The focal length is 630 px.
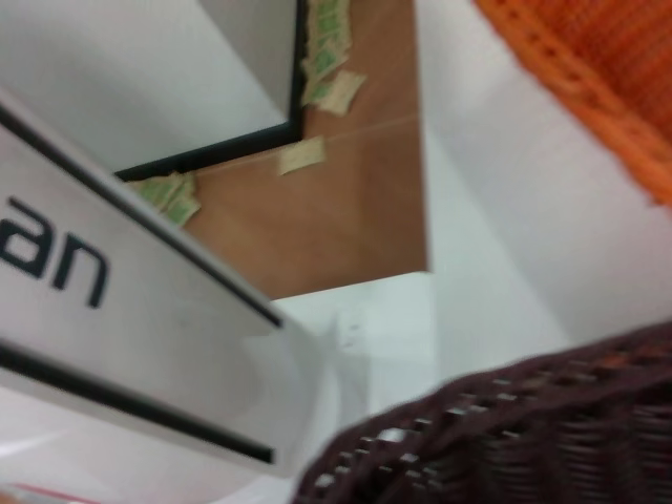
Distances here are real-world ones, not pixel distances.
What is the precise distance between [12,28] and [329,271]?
0.814 meters

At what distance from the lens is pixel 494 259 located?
30.0 cm

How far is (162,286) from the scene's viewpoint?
0.561 m

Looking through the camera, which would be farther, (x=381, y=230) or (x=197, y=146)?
(x=197, y=146)

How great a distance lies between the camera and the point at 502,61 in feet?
1.138

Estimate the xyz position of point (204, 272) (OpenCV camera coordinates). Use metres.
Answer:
(-0.136, 0.019, 0.625)

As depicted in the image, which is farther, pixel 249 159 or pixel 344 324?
pixel 249 159

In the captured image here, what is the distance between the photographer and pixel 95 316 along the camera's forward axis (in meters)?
0.491

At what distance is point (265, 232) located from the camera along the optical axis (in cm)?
143.6

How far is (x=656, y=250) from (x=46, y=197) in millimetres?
403

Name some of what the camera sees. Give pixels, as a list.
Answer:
- orange basket (599, 74)

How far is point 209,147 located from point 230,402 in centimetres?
108.1

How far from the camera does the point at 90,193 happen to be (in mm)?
502

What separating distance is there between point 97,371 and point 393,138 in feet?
3.354

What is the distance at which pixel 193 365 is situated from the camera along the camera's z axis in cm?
58.9

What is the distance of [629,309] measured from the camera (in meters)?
0.266

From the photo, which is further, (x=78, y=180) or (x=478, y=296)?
(x=78, y=180)

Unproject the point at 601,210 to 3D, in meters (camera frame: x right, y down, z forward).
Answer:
(0.116, -0.019, 0.289)
